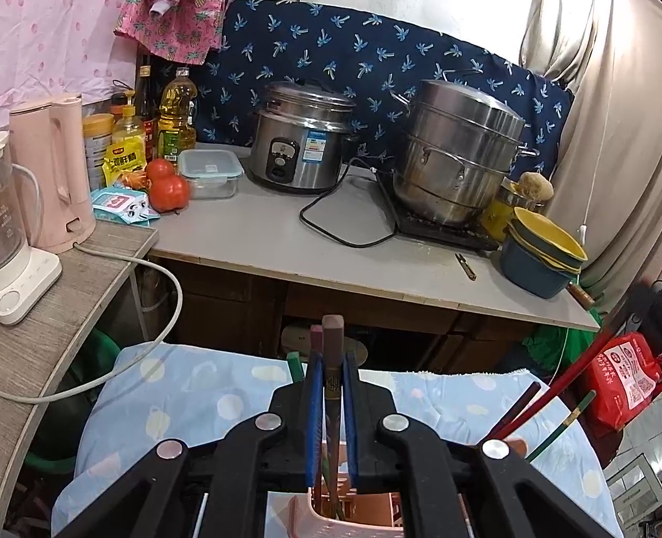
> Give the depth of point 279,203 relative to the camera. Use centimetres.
I'd estimate 73.7 cm.
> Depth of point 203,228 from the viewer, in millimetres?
586 mm or so.
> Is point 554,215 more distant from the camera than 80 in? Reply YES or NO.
NO
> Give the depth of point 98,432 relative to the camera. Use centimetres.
The depth is 25.9 cm.
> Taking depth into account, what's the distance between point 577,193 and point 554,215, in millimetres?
About 120 mm, straight-line.
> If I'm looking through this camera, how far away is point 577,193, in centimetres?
About 83.6 cm.
